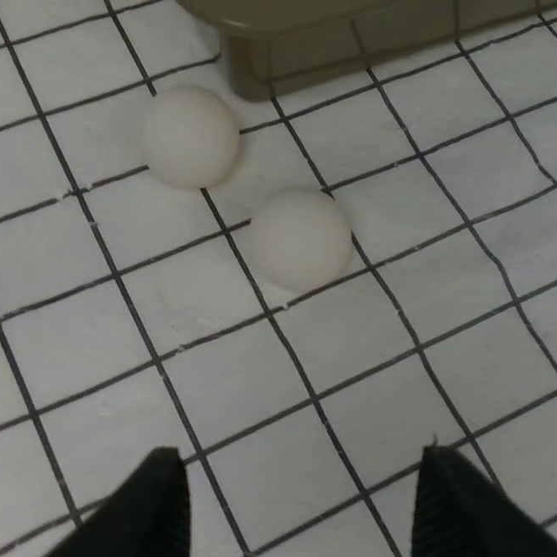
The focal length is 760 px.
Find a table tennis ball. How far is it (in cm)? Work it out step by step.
Position in the image: (189, 129)
Edge pixels: (191, 86), (191, 188)
Apparent size = 188 - 86 = 102 px
True size ~ 4.0 cm
Distance from the camera = focal length * true size / apparent size = 760 * 4.0 / 102 = 29.8 cm
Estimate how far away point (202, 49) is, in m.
0.347
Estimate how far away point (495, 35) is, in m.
0.369
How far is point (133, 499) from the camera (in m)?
0.096
